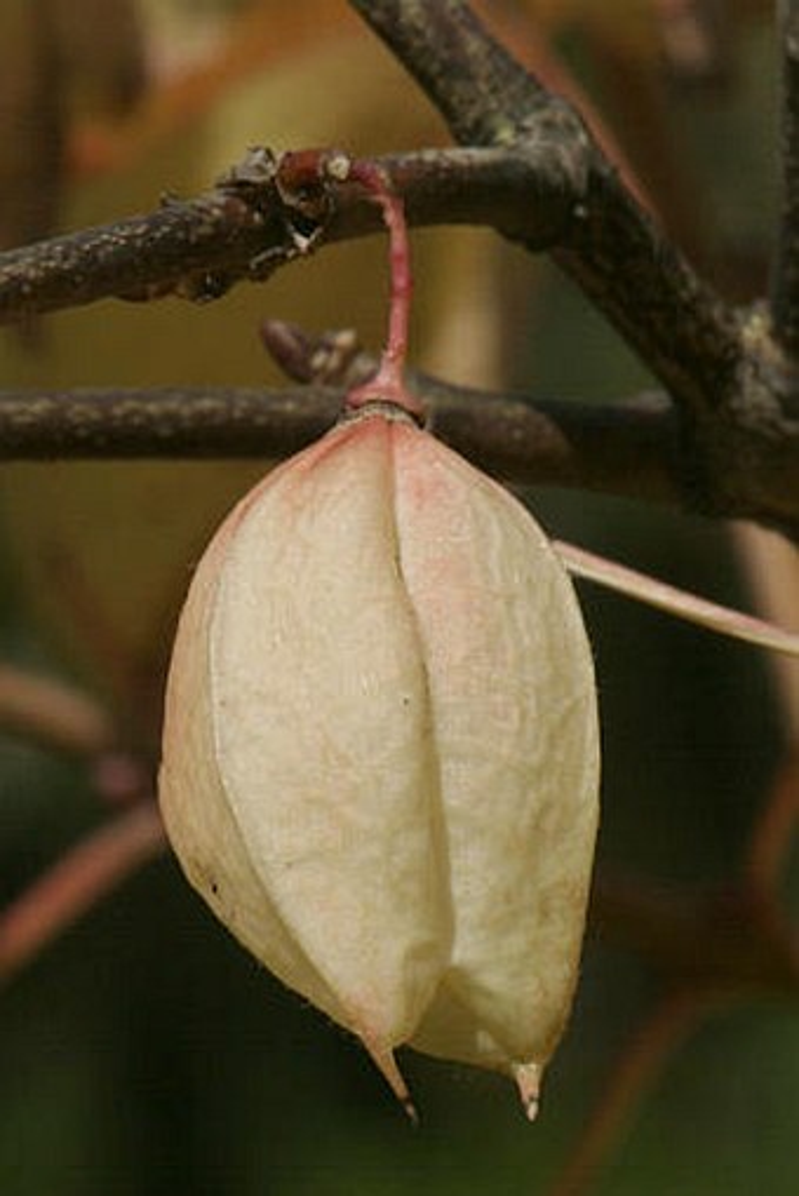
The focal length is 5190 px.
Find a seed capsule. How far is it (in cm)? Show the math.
Location: (393, 750)
Opposite edges: (337, 433), (450, 1053)
Span in pixels = √((450 − 337)² + (1053 − 433)²) = 630 px
Real span ≈ 3.3 cm
Depth = focal length × real span / span in pixels = 5190 × 3.3 / 630 = 27.2 cm
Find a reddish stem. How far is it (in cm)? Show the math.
Location: (372, 179)
Opposite edges: (327, 151), (417, 417)
Span in pixels = √((417 − 327)² + (417 − 151)²) = 281 px
Real span ≈ 1.4 cm
Depth = focal length × real span / span in pixels = 5190 × 1.4 / 281 = 25.9 cm
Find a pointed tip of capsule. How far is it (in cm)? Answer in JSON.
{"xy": [391, 1074], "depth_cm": 26.7}
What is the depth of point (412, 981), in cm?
26.7
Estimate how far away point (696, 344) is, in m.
0.29
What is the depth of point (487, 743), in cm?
26.9
